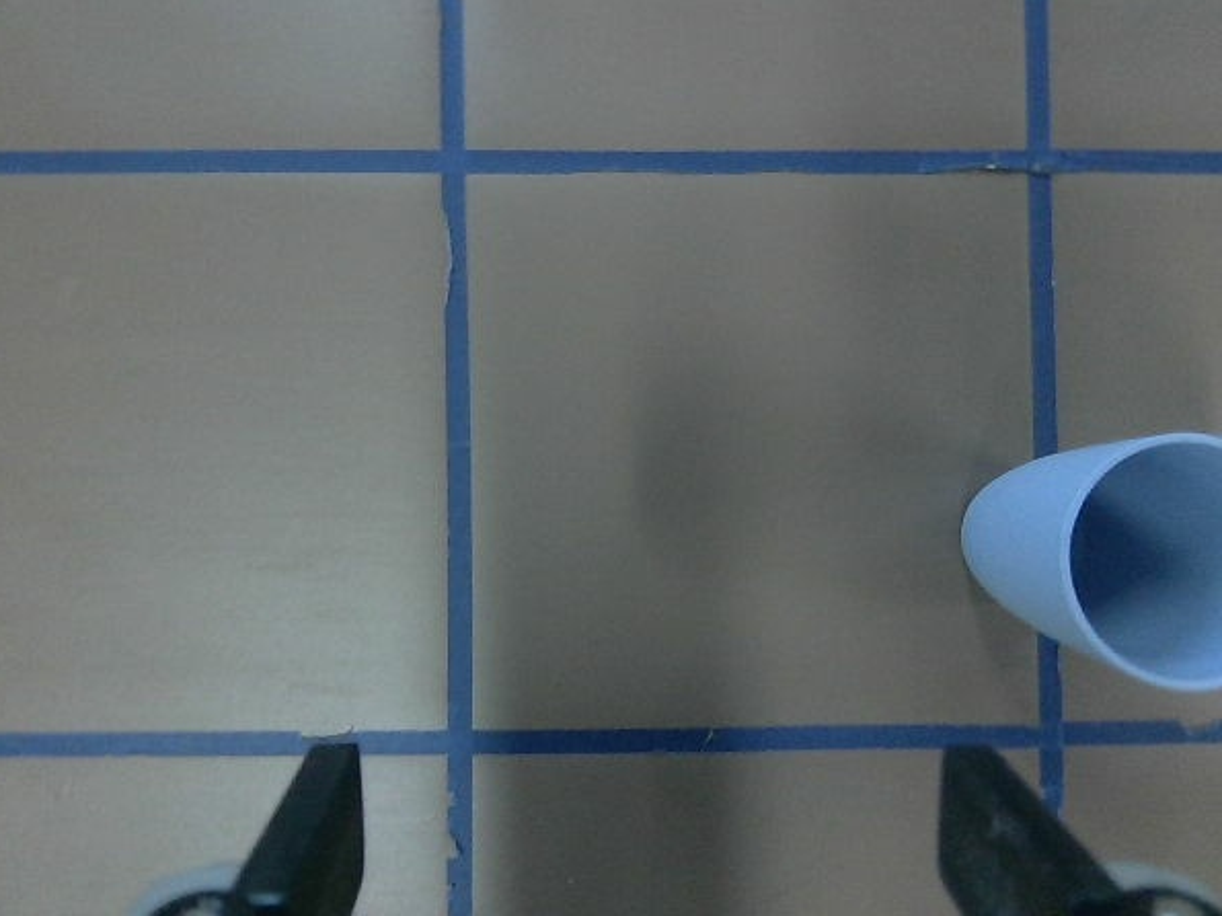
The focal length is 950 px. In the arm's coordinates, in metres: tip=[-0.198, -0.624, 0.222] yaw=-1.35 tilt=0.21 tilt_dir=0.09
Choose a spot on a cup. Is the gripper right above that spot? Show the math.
Cup: at (1091, 541)
Spot straight below the gripper: (591, 624)
Gap right in the picture ≈ 0.203 m
Gap up in the picture ≈ 0.029 m
Picture right, in the arm's axes = (cos(yaw), sin(yaw)) = (cos(-1.35), sin(-1.35)) = (0.219, -0.976)
Picture up, in the arm's axes = (-sin(yaw), cos(yaw)) = (0.976, 0.219)
Move = gap right × picture right + gap up × picture up = 0.203 × (0.219, -0.976) + 0.029 × (0.976, 0.219) = (0.073, -0.192) m
Target = tip + move = (-0.198, -0.624) + (0.073, -0.192) = (-0.125, -0.816) m
Distance to move = √(0.073² + (-0.192)²) = 0.205 m
Lined up (within 0.02 m)? 0.205 ≥ 0.02, so no
